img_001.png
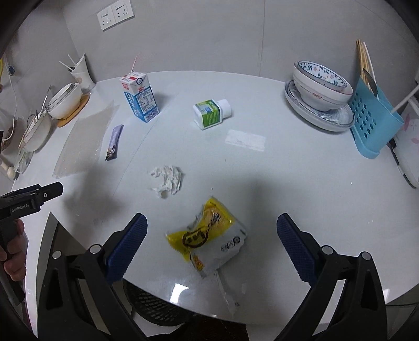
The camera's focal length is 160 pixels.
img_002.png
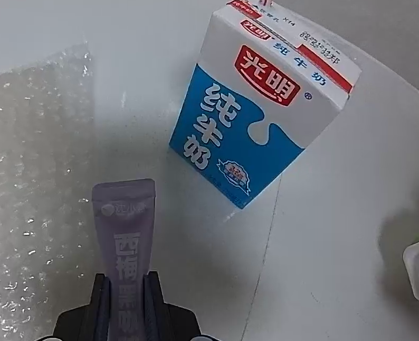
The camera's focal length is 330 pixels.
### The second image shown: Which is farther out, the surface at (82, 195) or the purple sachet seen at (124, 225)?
The surface at (82, 195).

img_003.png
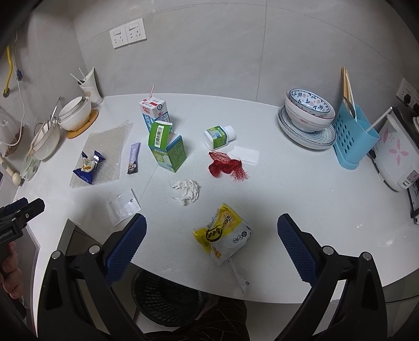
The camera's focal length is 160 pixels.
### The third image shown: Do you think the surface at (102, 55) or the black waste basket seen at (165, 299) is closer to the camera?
The surface at (102, 55).

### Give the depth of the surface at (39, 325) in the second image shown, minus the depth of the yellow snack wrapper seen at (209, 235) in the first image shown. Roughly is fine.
-6 centimeters.

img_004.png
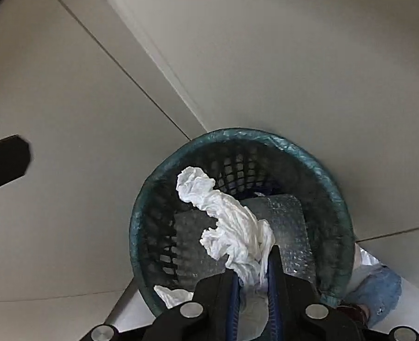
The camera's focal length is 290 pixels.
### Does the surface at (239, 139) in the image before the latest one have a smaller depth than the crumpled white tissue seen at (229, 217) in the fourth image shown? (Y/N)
N.

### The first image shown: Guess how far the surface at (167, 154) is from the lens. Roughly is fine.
28 centimeters.

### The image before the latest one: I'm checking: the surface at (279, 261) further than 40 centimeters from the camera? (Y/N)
N.

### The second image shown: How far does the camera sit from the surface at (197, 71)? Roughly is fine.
15 centimeters.

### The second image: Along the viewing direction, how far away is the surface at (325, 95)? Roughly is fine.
12 centimeters.

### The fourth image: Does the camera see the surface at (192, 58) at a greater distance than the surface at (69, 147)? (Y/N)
N.

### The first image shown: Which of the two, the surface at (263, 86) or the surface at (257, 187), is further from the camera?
The surface at (263, 86).

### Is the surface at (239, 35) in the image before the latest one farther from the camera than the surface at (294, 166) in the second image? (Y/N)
Y.

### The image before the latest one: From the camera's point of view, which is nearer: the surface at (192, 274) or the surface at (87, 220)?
The surface at (192, 274).

